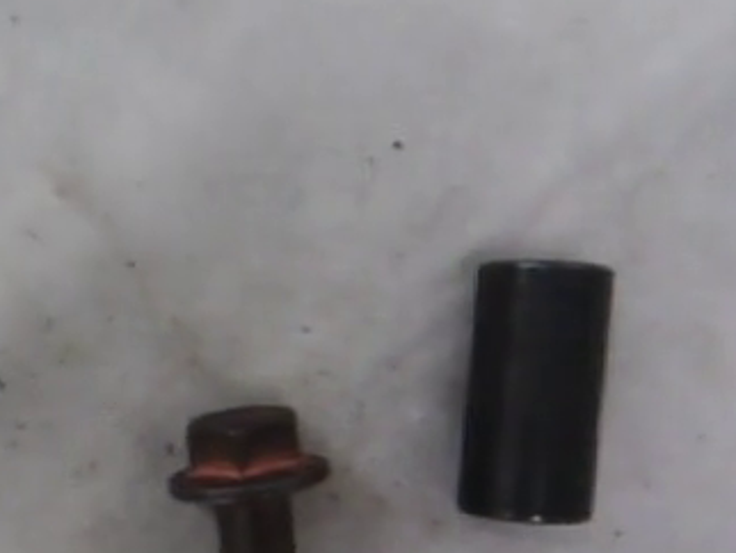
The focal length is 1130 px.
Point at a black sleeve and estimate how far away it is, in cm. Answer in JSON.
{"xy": [538, 391], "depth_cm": 14.5}
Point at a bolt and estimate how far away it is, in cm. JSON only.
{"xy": [252, 478], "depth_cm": 13.9}
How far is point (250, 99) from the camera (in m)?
0.149
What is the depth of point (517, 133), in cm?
15.7
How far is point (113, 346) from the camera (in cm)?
14.8
